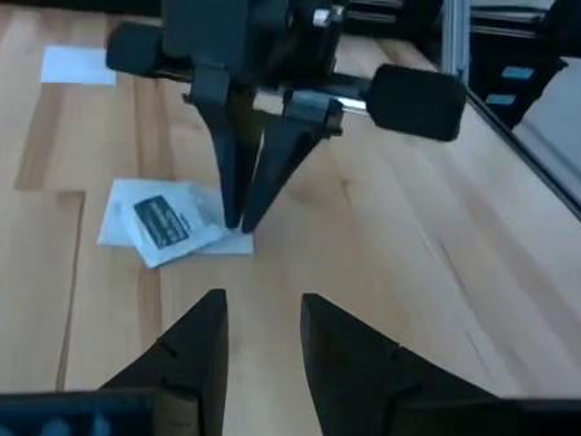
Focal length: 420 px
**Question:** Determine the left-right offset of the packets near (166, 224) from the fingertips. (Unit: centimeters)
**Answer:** left: 4.9

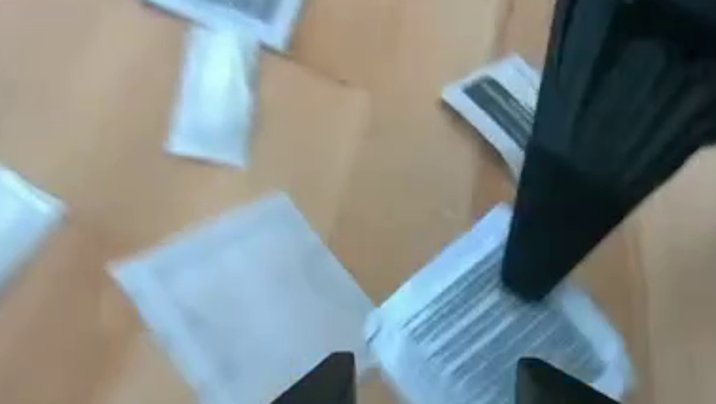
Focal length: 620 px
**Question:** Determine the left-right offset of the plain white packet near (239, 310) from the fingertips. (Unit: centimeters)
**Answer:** left: 5.3

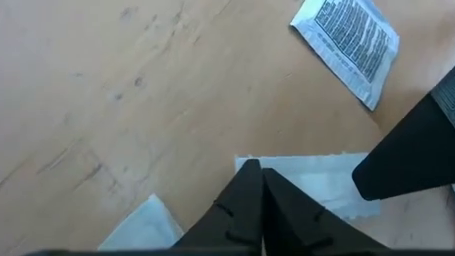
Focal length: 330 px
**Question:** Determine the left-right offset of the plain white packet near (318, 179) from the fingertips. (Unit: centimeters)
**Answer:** right: 2.4

